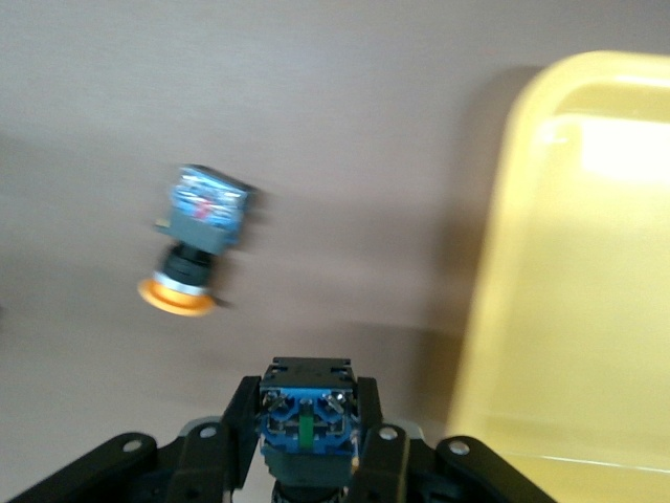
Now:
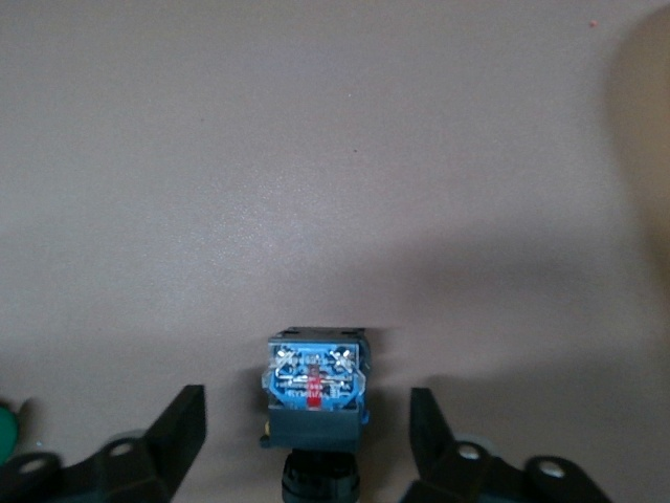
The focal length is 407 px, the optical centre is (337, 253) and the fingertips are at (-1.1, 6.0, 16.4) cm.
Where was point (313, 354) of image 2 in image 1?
[212, 187]
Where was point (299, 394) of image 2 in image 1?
[193, 207]
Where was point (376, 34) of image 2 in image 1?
out of view
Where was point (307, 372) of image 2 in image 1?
[203, 196]
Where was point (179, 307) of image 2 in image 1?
[129, 116]
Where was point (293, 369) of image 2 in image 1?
[194, 191]
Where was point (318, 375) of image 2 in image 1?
[210, 201]
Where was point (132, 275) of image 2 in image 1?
[98, 74]
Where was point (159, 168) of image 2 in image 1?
out of view
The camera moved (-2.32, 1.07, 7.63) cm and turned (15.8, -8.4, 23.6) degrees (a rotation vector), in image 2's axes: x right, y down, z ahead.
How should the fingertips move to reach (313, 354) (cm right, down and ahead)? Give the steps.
In image 1: (212, 187)
Lens distortion: small
With the camera's turn undone = (212, 187) rotated by (-15.8, 8.4, -23.6) degrees = (280, 340)
Shift in x = 280 − 313 = -33 px
Pixels from centre = 280 − 337 = -57 px
Depth = (focal length × move right − pixels from centre × move ahead) ÷ shift = (407 × (-2.32) − (-57) × 7.63) ÷ (-33) = (-944.24 − (-434.91)) ÷ (-33) = -509.33 ÷ (-33) = 15.4 cm
Right of the camera = (x − centre x) × depth ÷ focal length = (313 − 337) × 15.4 ÷ 407 = -0.9 cm
Down from the camera = (y − centre y) × depth ÷ focal length = (354 − 253) × 15.4 ÷ 407 = 3.8 cm
Offset = (right, down, depth) − fingertips = (-0.9, 3.8, 15.4) − (-1.1, 6.0, 16.4) = (0.2, -2.2, -1.0) cm
Between the fingers? no
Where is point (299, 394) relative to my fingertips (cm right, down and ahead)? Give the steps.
In image 1: (193, 207)
Lens distortion: small
With the camera's turn undone = (193, 207) rotated by (-15.8, 8.4, -23.6) degrees = (270, 366)
Shift in x = 270 − 299 = -29 px
Pixels from centre = 270 − 337 = -67 px
Depth = (focal length × move right − pixels from centre × move ahead) ÷ shift = (407 × (-2.32) − (-67) × 7.63) ÷ (-29) = (-944.24 − (-511.21)) ÷ (-29) = -433.03 ÷ (-29) = 14.9 cm
Right of the camera = (x − centre x) × depth ÷ focal length = (299 − 337) × 14.9 ÷ 407 = -1.4 cm
Down from the camera = (y − centre y) × depth ÷ focal length = (394 − 253) × 14.9 ÷ 407 = 5.2 cm
Offset = (right, down, depth) − fingertips = (-1.4, 5.2, 14.9) − (-1.1, 6.0, 16.4) = (-0.3, -0.8, -1.5) cm
Between the fingers? yes
